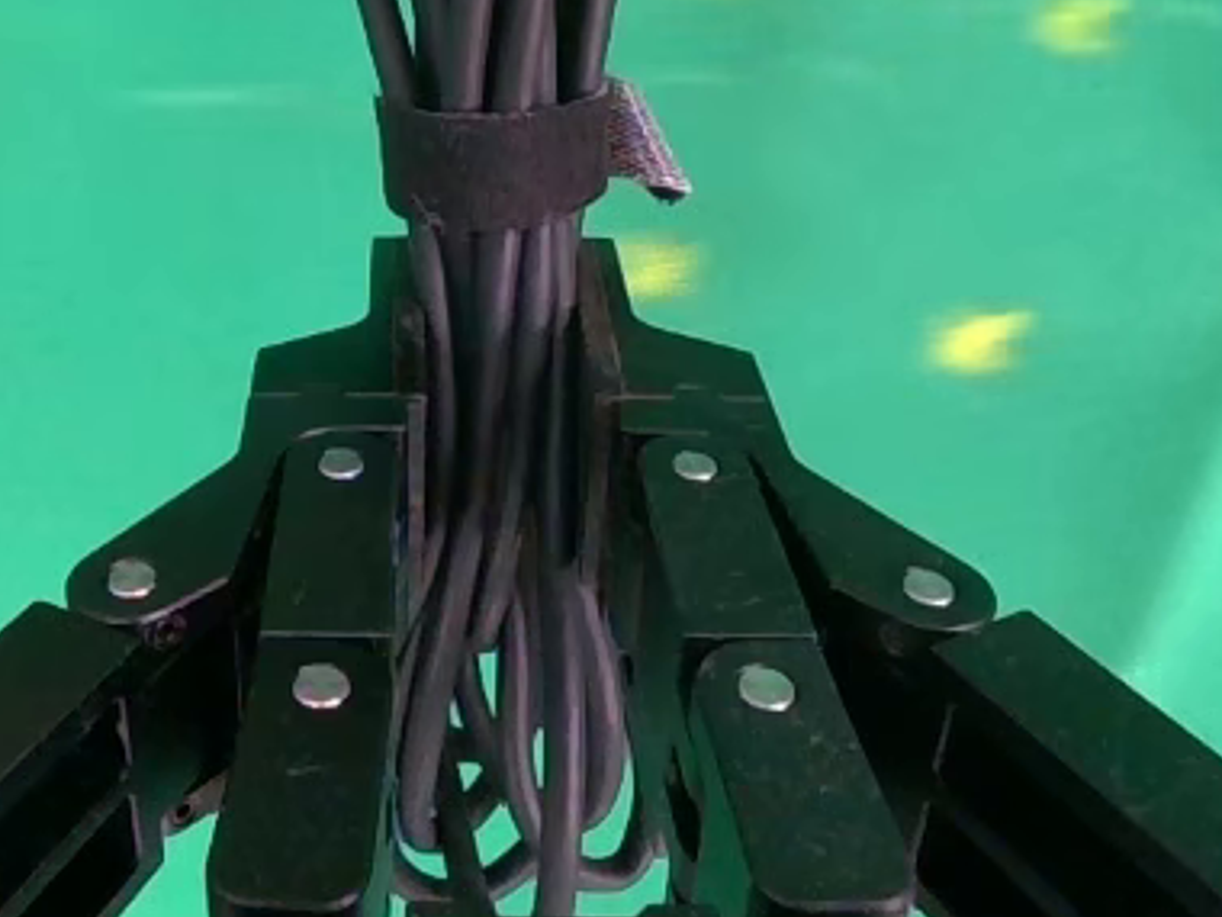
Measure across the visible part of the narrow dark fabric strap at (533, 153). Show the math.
True size ~ 1.1 cm
Opposite edges: (529, 109), (540, 224)
Apparent size = sqrt((540 - 529)**2 + (224 - 109)**2) = 116 px
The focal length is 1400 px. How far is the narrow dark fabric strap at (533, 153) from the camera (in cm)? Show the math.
Depth = focal length * true size / apparent size = 1400 * 1.1 / 116 = 13.3 cm
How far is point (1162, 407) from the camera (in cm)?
26.5
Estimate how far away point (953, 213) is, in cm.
26.0
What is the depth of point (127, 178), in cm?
28.9
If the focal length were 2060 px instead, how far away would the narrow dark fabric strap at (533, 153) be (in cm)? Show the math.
Depth = focal length * true size / apparent size = 2060 * 1.1 / 116 = 19.5 cm
